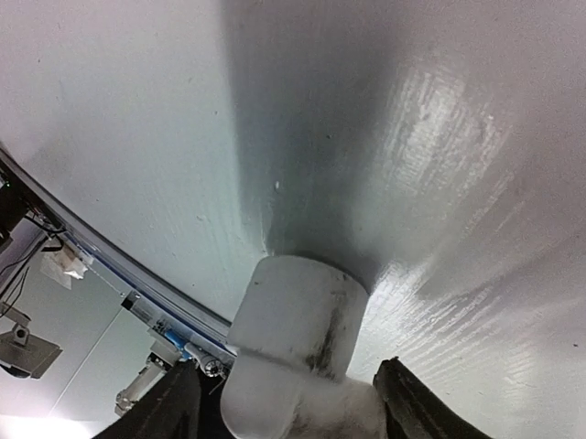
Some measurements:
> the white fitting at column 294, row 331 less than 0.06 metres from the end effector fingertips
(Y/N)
Y
